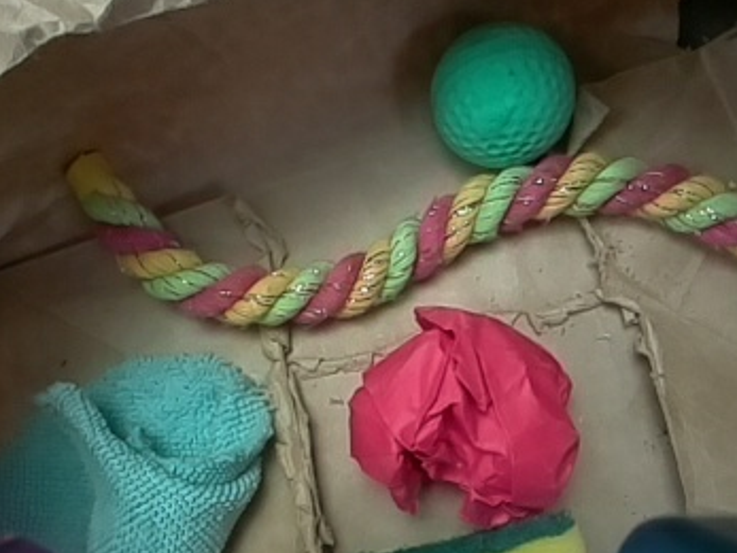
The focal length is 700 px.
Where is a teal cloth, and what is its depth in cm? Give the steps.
Location: (132, 471)
Edge pixels: (13, 440), (226, 542)
Size in the image = sqrt((226 - 13)**2 + (542 - 440)**2) = 236 px
Actual size ~ 6.9 cm
Distance = focal length * actual size / size in the image = 700 * 6.9 / 236 = 20.5 cm
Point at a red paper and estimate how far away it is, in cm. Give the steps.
Location: (464, 407)
Edge pixels: (354, 394), (579, 441)
Size in the image = sqrt((579 - 354)**2 + (441 - 394)**2) = 230 px
Actual size ~ 5.6 cm
Distance = focal length * actual size / size in the image = 700 * 5.6 / 230 = 17.0 cm
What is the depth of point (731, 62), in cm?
20.3
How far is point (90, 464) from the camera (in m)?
0.192
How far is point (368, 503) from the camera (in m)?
0.205
